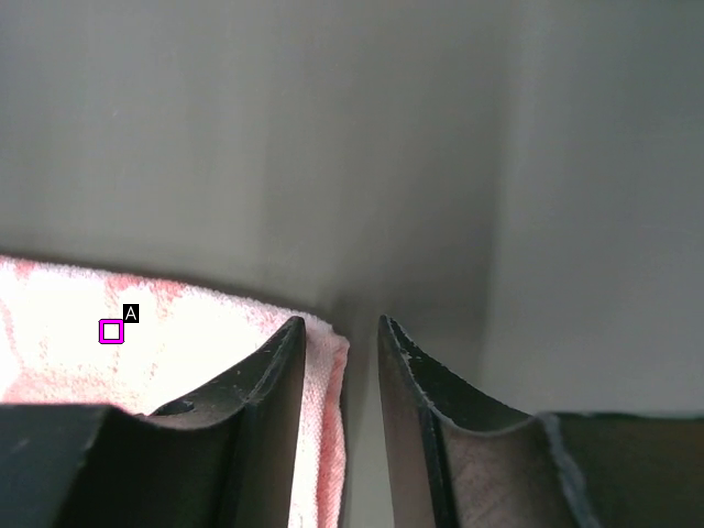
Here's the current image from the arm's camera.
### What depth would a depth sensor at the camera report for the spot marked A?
7.2 inches or so.

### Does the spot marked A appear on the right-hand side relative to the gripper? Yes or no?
No.

